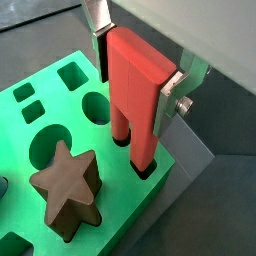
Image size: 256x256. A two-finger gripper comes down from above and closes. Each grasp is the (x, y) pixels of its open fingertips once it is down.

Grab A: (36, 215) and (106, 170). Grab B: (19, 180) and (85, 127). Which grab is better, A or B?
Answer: A

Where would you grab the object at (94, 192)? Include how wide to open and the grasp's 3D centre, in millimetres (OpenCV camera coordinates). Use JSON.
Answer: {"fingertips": [[39, 226], [107, 163]], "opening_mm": 73, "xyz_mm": [-46, 46, 149]}

